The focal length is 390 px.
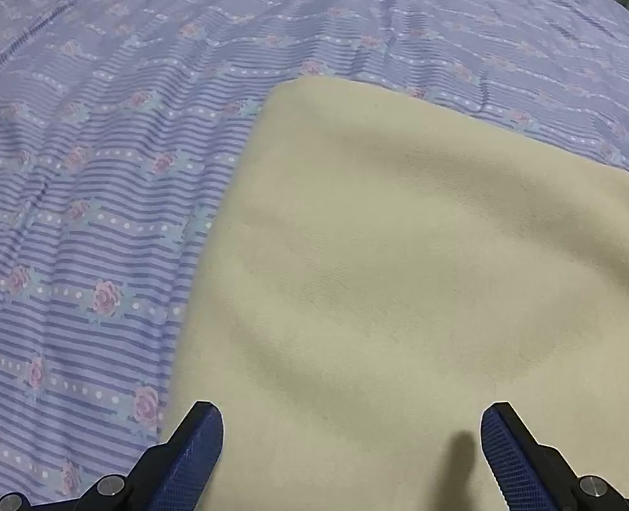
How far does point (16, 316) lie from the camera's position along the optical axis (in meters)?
0.20

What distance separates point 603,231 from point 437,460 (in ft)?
0.46

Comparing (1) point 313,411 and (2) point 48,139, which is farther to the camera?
(2) point 48,139

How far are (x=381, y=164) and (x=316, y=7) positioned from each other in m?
0.31

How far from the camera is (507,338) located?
141 millimetres

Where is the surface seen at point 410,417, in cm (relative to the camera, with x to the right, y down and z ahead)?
(3.3, 5.6, 12.5)

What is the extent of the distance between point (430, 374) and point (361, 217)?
0.07 metres

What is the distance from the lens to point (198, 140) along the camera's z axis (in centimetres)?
26.4

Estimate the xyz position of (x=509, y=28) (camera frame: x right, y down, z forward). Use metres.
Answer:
(0.235, -0.298, 0.394)

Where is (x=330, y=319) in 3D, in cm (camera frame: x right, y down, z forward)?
(0.6, 2.4, 14.5)

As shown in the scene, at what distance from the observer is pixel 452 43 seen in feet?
1.13

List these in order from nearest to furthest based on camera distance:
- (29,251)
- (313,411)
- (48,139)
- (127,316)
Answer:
(313,411) → (127,316) → (29,251) → (48,139)

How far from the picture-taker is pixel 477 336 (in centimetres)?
14.2

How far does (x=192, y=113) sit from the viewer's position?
0.28 metres

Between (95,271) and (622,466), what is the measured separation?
0.30 m

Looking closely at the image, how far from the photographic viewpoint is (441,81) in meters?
0.30

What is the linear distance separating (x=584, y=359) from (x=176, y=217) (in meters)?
0.23

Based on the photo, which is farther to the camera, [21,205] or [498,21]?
[498,21]

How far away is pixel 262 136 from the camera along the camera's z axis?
0.19 metres

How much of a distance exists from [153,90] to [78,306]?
0.19m

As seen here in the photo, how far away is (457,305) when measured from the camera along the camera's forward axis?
148 mm

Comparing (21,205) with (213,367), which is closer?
(213,367)

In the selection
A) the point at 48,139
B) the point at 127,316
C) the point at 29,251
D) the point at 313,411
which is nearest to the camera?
the point at 313,411
